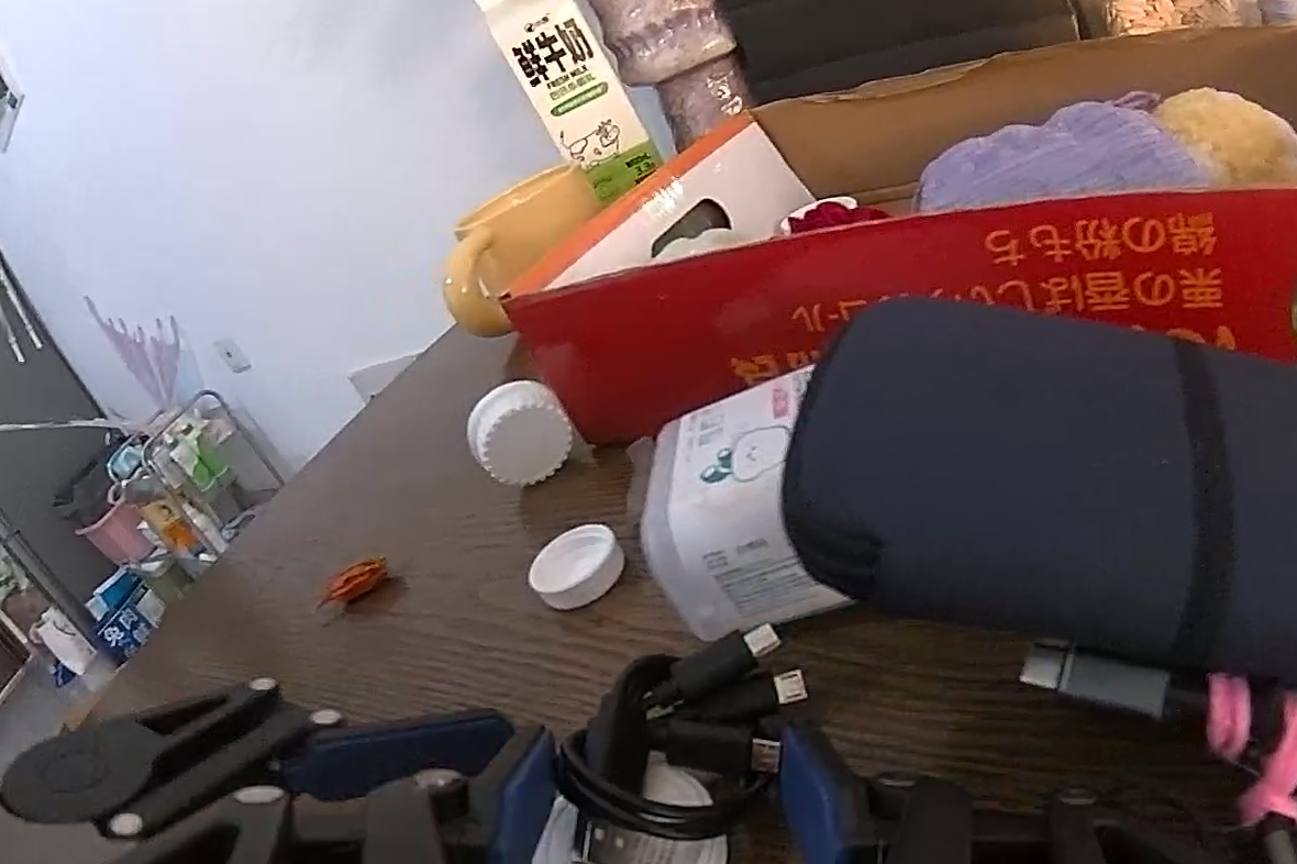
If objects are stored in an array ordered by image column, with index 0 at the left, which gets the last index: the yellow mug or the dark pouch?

The dark pouch

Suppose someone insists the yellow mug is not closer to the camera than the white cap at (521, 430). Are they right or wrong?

Right

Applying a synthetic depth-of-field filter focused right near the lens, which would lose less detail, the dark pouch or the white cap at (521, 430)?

The dark pouch

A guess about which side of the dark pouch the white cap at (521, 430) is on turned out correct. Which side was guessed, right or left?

Left

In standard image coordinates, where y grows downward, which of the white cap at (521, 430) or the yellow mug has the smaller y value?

The yellow mug

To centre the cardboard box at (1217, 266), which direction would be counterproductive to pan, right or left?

Left

